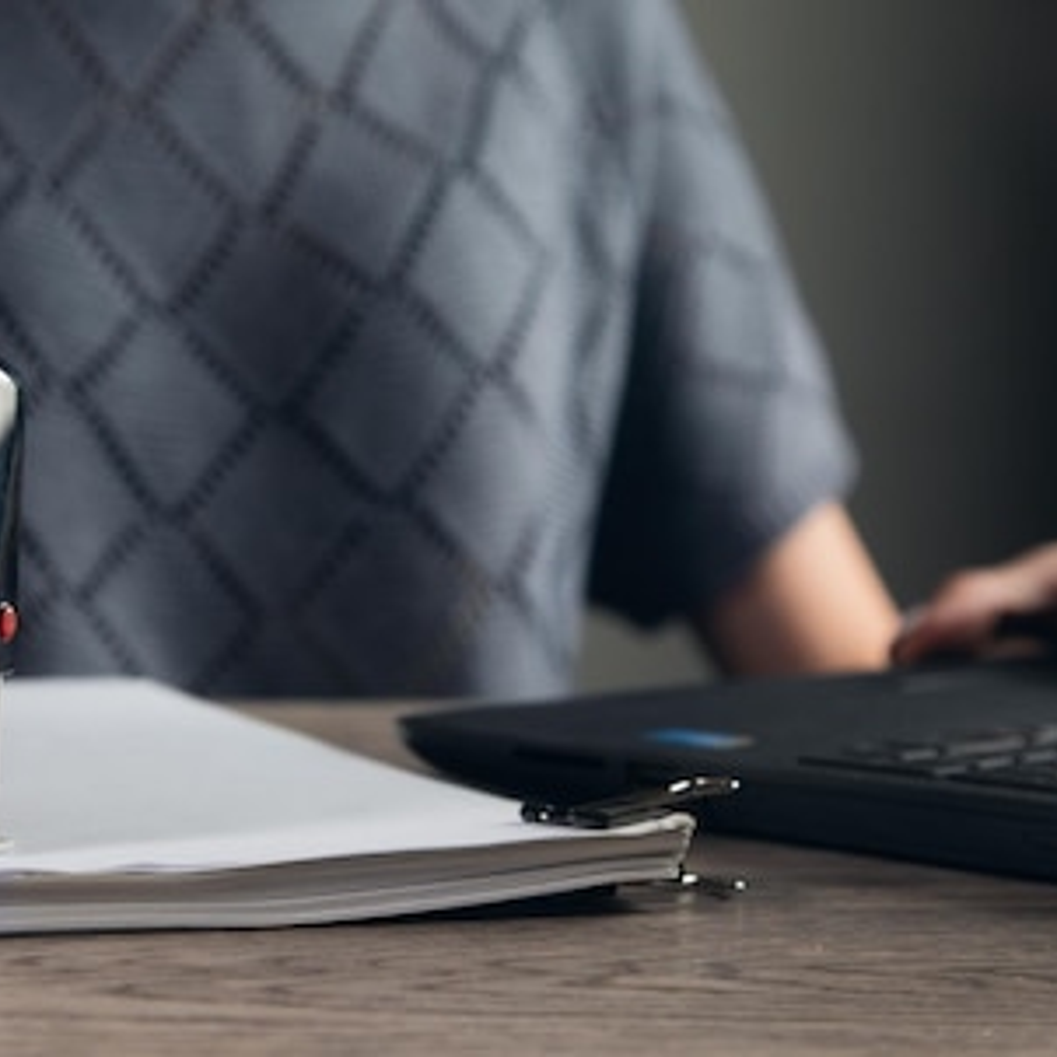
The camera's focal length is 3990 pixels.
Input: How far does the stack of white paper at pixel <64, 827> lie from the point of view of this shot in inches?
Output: Approximately 28.3 inches.
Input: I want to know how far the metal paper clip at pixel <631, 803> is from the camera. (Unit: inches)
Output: Approximately 28.5 inches.
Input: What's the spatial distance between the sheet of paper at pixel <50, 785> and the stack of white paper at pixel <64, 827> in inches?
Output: Approximately 2.3 inches.
